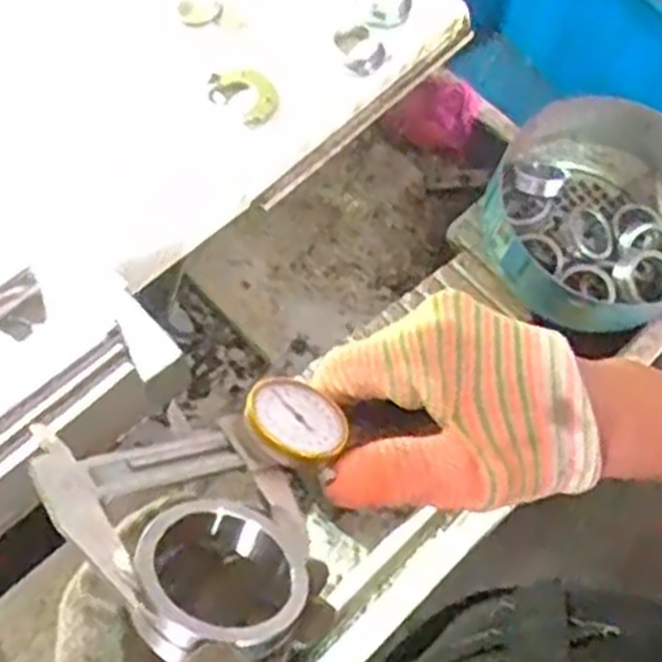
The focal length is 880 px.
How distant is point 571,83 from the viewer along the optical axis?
1.807 m

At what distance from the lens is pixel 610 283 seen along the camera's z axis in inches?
29.91

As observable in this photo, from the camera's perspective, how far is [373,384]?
0.338 metres

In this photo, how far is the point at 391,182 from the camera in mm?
969

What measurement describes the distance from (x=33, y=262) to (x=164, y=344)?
0.109 metres

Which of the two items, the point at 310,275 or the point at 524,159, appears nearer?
the point at 524,159

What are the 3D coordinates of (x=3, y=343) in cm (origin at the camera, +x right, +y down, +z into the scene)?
(-21.2, 0.8, 57.1)

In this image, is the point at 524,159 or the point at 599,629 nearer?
the point at 599,629

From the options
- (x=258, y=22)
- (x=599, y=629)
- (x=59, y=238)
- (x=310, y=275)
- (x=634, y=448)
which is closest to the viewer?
(x=634, y=448)

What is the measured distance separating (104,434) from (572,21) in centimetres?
136.8

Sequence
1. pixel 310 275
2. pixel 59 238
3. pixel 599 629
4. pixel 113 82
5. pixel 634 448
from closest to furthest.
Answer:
pixel 634 448 → pixel 599 629 → pixel 59 238 → pixel 113 82 → pixel 310 275

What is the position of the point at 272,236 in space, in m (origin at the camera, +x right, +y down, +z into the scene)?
(-0.062, -0.100, 0.930)

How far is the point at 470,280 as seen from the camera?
31.53 inches

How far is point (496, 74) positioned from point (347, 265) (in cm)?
111.6

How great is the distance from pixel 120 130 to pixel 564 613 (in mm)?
469

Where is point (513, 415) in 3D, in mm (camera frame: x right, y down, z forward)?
(68, 31, 328)

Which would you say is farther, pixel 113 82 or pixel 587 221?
pixel 587 221

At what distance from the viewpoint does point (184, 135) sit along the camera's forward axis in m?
0.701

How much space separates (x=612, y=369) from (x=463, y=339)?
0.077 m

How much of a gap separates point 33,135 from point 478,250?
40.9cm

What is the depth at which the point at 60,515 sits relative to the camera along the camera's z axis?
25.7 centimetres

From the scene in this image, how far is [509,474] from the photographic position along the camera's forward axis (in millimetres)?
321

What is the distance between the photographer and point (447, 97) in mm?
936
